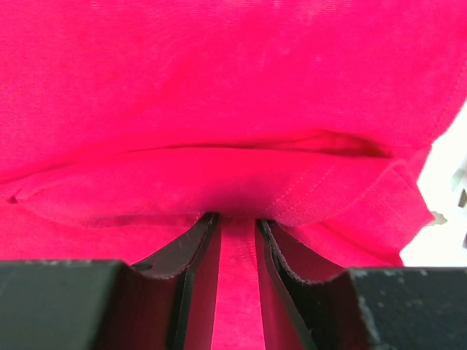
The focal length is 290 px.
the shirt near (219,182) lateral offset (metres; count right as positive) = -0.009
